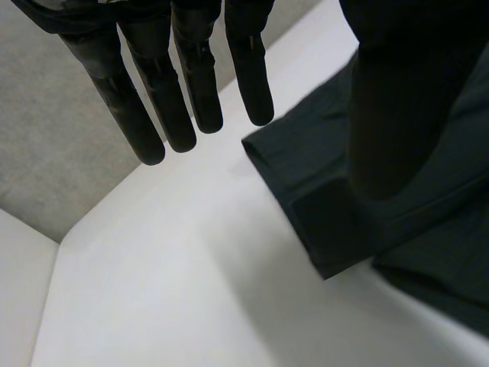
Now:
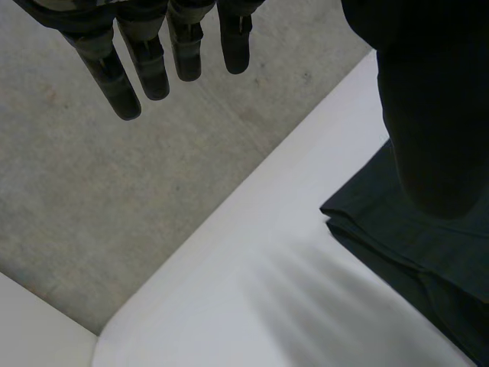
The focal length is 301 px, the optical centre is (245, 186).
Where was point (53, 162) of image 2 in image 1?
out of view
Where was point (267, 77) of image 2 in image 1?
out of view
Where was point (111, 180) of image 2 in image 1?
[30, 99]
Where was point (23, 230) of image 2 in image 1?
out of view
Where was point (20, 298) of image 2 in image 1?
out of view
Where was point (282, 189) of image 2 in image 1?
[236, 111]
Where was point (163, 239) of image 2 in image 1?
[104, 170]
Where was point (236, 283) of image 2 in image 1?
[188, 207]
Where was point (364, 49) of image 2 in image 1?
out of view
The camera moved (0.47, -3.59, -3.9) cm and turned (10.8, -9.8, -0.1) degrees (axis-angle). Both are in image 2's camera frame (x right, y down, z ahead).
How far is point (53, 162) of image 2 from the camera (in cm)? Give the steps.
Same point in image 1: out of view, so can't triangulate
Depth ≈ 59.9 cm
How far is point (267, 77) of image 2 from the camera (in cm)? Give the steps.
Same point in image 1: out of view, so can't triangulate
Depth ≈ 71.6 cm
